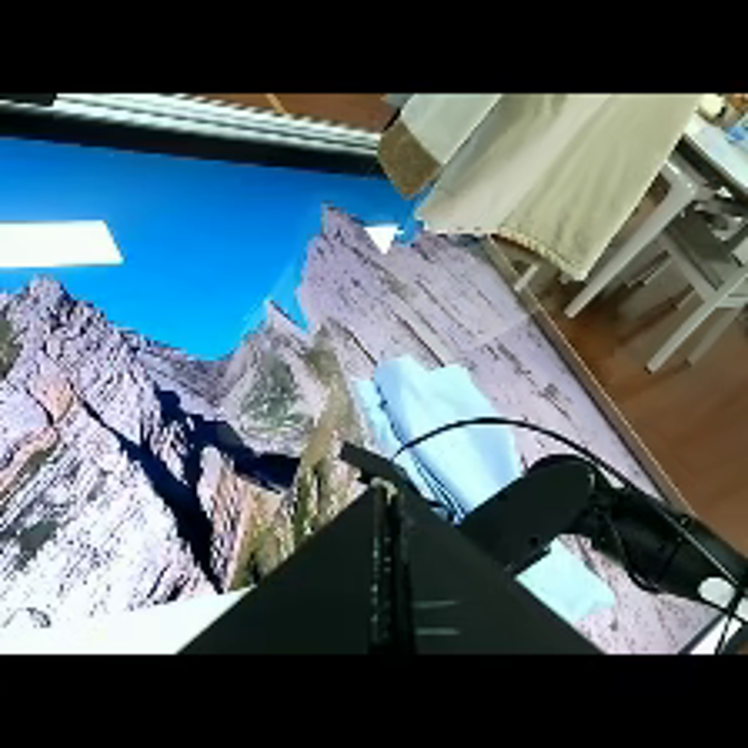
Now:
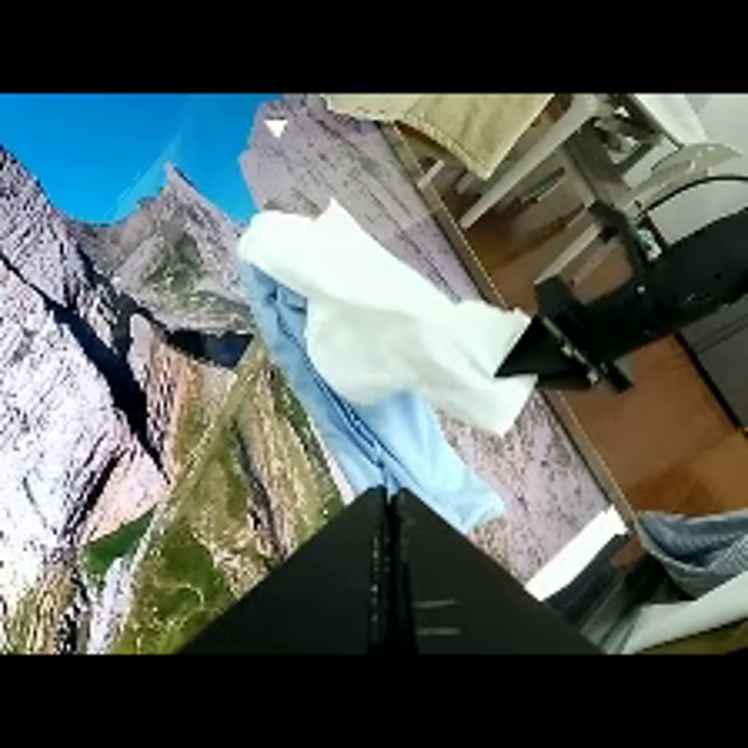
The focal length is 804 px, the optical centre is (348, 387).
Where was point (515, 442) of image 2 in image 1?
hidden
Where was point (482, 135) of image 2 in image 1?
[575, 239]
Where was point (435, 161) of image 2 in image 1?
[530, 266]
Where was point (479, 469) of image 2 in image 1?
[589, 565]
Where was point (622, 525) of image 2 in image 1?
out of view
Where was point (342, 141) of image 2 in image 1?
[440, 257]
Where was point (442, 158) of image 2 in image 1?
[537, 262]
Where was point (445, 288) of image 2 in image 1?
[547, 388]
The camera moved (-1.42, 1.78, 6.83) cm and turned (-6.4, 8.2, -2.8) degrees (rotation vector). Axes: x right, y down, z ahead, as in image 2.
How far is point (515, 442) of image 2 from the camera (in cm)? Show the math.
Match in image 1: hidden, so can't triangulate
Depth ≈ 104.3 cm
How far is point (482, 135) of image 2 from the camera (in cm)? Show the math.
Match in image 1: (575, 239)
Lens distortion: small
Corrected for the turn = (575, 239) rotated by (6.4, -8.2, 2.8) degrees = (468, 158)
Shift in y = 158 - 135 = 23 px
Pixels from centre = 158 - 387 = -229 px
Depth = (focal length × move down - pixels from centre × move ahead) / shift = (804 × 1.78 - (-229) × 6.83) / 23 = (1431.12 - (-1564.07)) / 23 = 2995.19 / 23 = 130.2 cm
